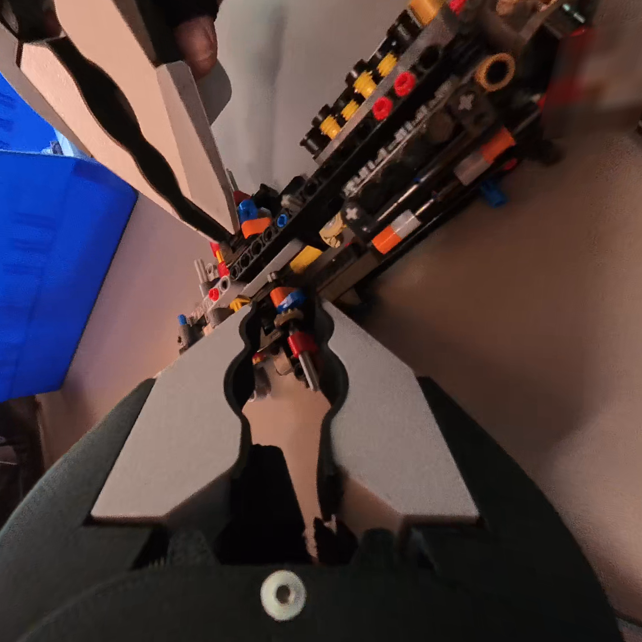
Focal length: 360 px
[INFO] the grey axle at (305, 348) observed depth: 14 cm.
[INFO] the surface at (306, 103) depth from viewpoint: 18 cm.
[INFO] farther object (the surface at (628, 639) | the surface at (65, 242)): The surface at (65, 242).
